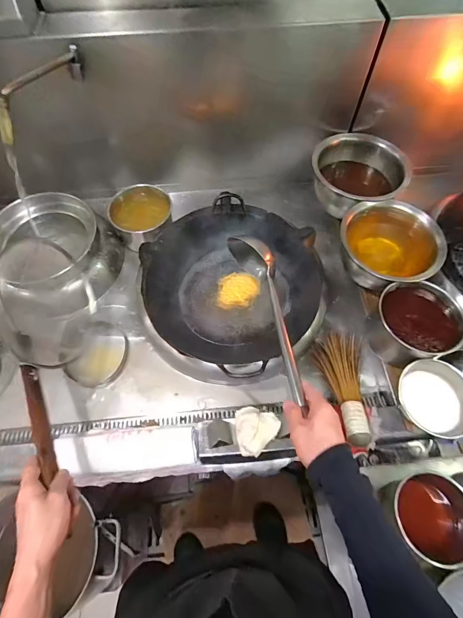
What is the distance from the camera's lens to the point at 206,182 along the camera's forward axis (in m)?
1.346

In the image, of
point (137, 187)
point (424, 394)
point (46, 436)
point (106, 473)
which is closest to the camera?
point (46, 436)

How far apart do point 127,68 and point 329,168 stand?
0.695 metres

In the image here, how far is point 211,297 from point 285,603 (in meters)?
0.644

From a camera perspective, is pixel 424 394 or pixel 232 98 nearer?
pixel 424 394

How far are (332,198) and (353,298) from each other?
0.323m

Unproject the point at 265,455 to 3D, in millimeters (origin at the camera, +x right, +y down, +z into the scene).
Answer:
(73, 319, 712)

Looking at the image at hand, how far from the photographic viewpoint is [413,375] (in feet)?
2.601

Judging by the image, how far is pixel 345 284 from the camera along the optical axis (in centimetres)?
95.3

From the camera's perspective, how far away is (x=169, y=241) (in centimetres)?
87.8

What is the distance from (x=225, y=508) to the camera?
1.324 m

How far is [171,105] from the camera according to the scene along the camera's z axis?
1132mm

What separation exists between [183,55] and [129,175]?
442 mm

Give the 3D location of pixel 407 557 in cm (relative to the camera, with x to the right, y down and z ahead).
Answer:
(21.1, 29.9, 39.3)

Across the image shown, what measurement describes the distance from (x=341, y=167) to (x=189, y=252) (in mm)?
580

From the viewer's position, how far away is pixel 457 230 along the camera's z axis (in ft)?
3.013

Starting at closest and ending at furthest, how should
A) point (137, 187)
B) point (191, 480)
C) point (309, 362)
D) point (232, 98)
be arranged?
point (309, 362) < point (137, 187) < point (232, 98) < point (191, 480)

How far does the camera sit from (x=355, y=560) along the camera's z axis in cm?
41.3

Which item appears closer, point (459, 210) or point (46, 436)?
point (46, 436)

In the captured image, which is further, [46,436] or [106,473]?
[106,473]

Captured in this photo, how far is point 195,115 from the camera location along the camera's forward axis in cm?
117.0

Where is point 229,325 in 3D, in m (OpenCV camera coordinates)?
(-0.004, 0.044, 0.855)

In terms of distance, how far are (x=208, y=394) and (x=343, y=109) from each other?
3.627ft
